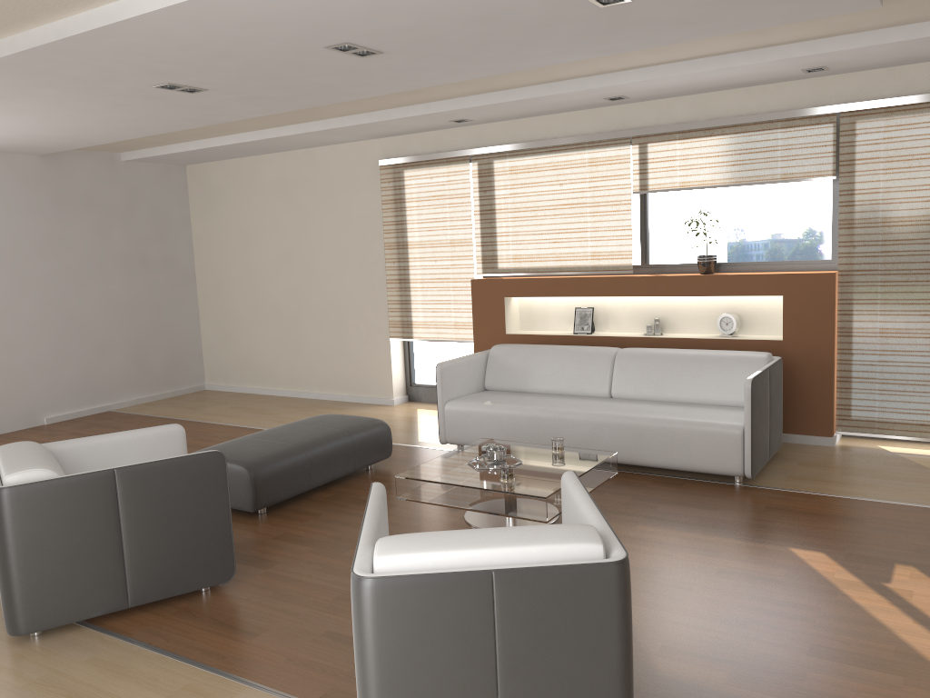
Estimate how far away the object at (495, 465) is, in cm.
446.1
